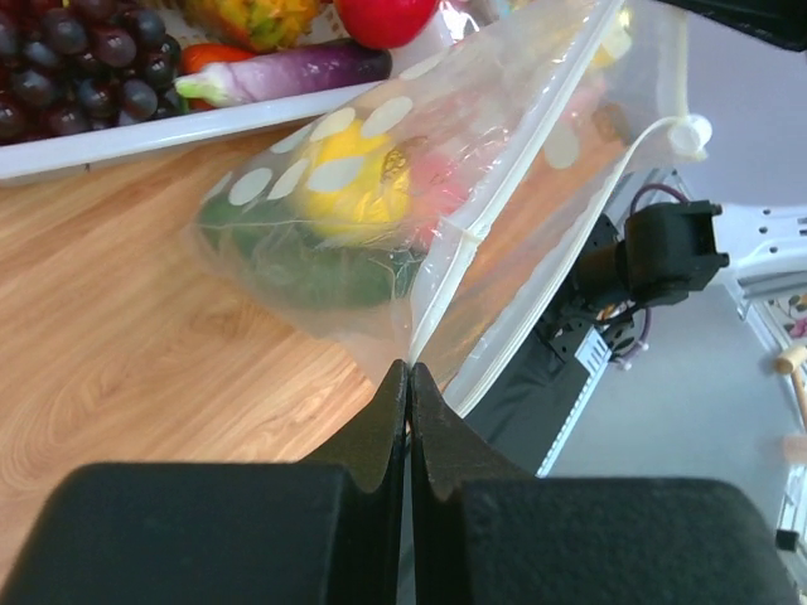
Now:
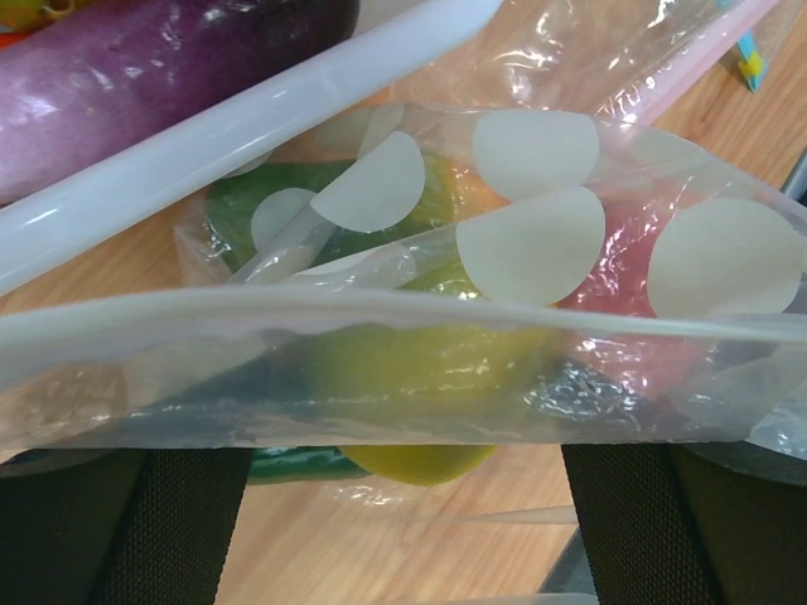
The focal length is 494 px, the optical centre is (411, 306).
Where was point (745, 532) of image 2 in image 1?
on the gripper
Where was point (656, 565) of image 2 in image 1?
on the gripper
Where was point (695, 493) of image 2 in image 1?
on the gripper
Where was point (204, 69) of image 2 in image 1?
[338, 78]
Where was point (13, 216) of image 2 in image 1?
[305, 96]
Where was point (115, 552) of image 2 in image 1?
on the gripper
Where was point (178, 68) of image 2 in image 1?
[329, 75]
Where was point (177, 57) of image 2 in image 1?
[330, 71]
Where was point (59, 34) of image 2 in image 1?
[291, 54]
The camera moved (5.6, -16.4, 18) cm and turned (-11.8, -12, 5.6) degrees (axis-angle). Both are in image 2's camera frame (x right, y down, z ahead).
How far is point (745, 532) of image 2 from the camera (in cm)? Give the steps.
In image 1: it moves with the camera, so can't triangulate
Depth ≈ 6.6 cm
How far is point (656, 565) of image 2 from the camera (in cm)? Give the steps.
In image 1: it moves with the camera, so can't triangulate
Depth ≈ 8.9 cm
